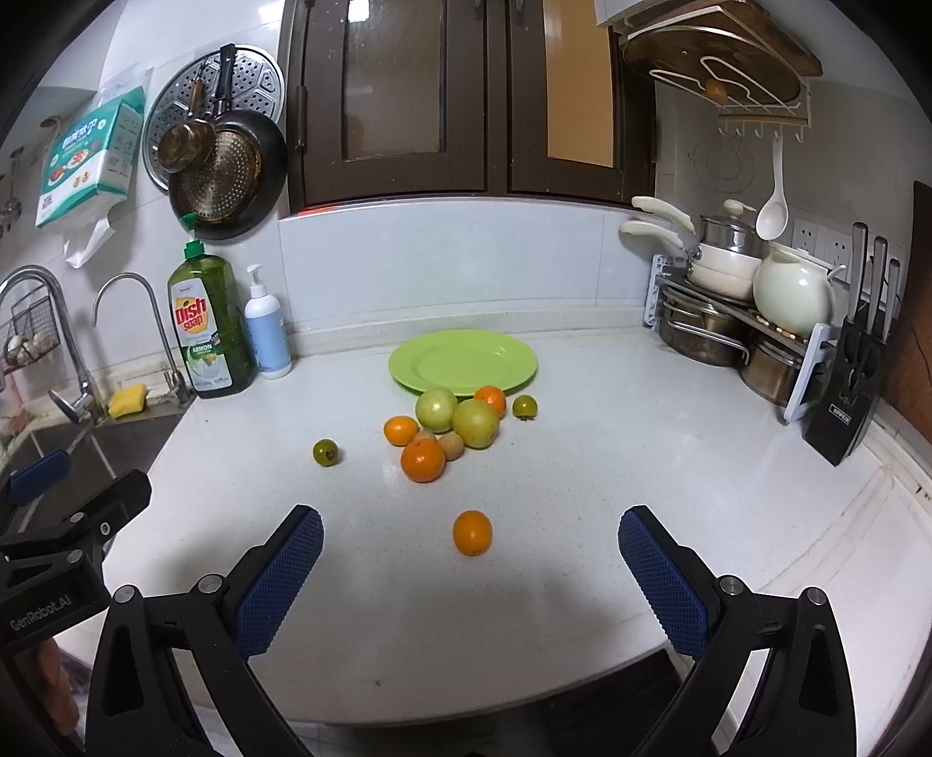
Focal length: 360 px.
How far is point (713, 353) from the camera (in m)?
0.564
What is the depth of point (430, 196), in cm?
58.2
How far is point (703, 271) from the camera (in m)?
0.534
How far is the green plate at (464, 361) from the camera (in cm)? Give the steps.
Physical span ≈ 22.1 cm
Edges: (388, 363), (537, 363)
Span in the image = 537 - 388 = 149 px
Depth = focal length · physical span / span in the image = 360 · 22.1 / 149 = 53.4 cm
